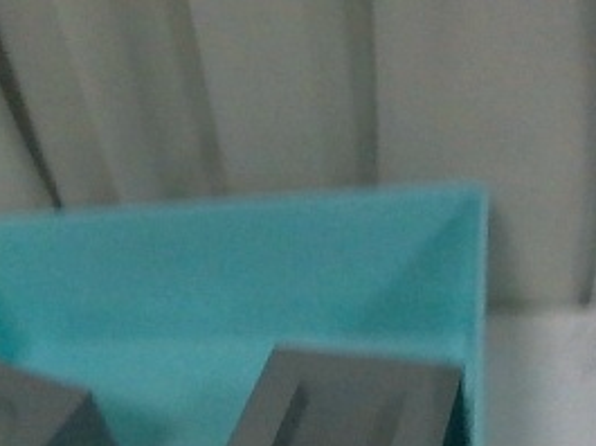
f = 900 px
Taking depth into account, what's the distance between the surface at (518, 320) and the surface at (77, 152) (centimetres)? No need to be exact. Approx. 27 centimeters.
Taking depth into account, what's the distance between the surface at (88, 411) and the surface at (86, 14) (centimetres)? No need to be exact. Approx. 19 centimeters.
Taking depth into account, what's the distance between the surface at (57, 147) and the surface at (30, 221) (centimetres)? No need to be exact. Approx. 5 centimeters.
Can you tell how far the surface at (86, 14) is from the camera (centimetres)? No need to be exact. Approx. 43 centimeters.
From this vantage point, how far off is the surface at (57, 147) (centimetres)? No need to be exact. Approx. 52 centimeters.
